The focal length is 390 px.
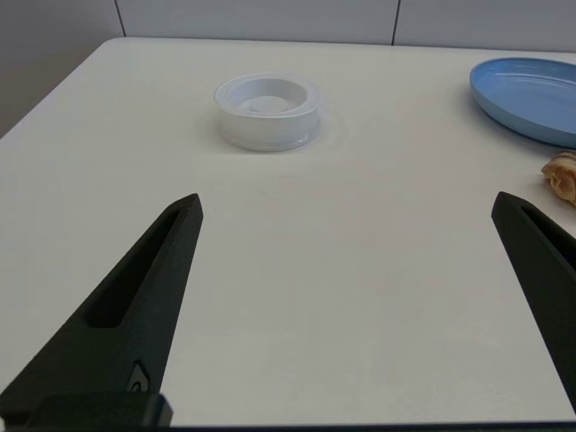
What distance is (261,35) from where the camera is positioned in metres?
0.58

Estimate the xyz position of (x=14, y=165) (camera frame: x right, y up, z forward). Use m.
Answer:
(-0.236, 0.043, 0.358)

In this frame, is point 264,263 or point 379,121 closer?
point 264,263

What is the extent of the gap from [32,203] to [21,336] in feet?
0.42

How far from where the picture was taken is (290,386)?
206 mm

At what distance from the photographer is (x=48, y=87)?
65.4 centimetres

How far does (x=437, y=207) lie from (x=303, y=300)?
0.14 m

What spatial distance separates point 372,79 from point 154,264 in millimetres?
461

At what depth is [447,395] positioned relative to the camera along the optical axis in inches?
7.77

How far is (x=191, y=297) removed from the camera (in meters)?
0.25

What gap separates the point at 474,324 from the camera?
8.96 inches

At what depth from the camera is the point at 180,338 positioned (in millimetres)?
229

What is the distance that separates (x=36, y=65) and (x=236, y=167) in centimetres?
47.6

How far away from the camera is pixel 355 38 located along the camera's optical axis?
0.58 m

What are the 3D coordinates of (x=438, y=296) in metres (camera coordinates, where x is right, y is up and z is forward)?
(0.098, -0.053, 0.244)

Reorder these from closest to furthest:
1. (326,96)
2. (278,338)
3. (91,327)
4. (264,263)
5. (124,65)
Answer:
(91,327)
(278,338)
(264,263)
(326,96)
(124,65)

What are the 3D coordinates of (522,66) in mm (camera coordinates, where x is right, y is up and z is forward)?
(303, 193, 473)

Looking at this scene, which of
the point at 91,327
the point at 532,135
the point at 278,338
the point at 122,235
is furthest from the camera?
the point at 532,135

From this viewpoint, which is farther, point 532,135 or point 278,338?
point 532,135

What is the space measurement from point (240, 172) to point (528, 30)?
519mm

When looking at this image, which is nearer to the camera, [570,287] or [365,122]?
[570,287]

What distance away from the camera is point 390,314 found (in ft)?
0.77

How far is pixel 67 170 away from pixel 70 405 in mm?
338
